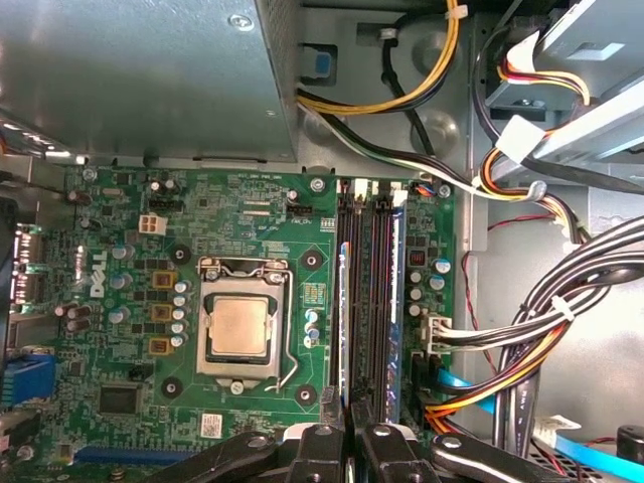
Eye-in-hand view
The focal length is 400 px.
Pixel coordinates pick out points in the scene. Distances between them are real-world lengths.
* **direct distance the spot at pixel x=619, y=396–the spot at pixel x=631, y=322:** 4.7 cm
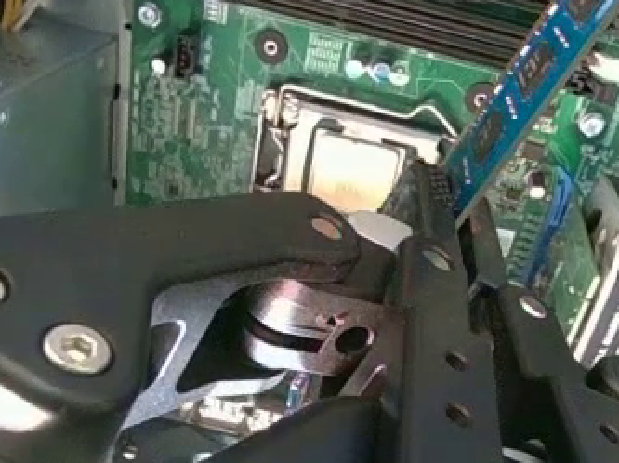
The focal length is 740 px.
* **direct distance the spot at pixel x=558, y=441–the spot at pixel x=155, y=263:** 5.6 cm
